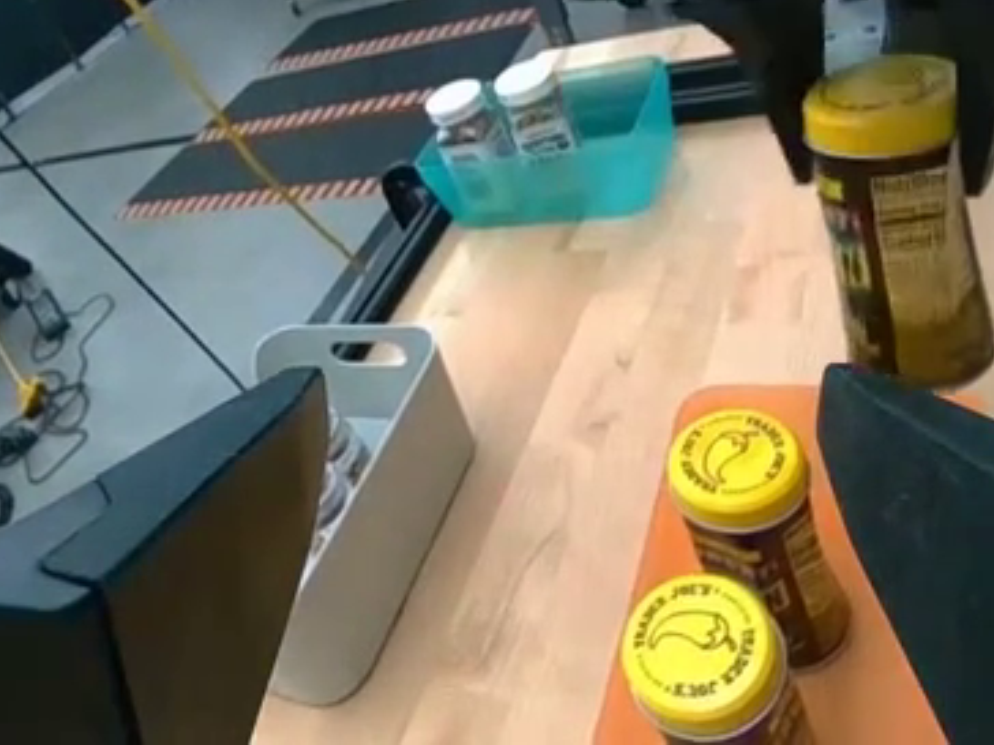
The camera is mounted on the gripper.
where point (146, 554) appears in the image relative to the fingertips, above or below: below
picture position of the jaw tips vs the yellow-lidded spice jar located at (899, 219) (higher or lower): lower
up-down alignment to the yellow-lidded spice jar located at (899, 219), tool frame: down by 1.0 inches
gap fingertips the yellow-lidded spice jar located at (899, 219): 7.9 inches
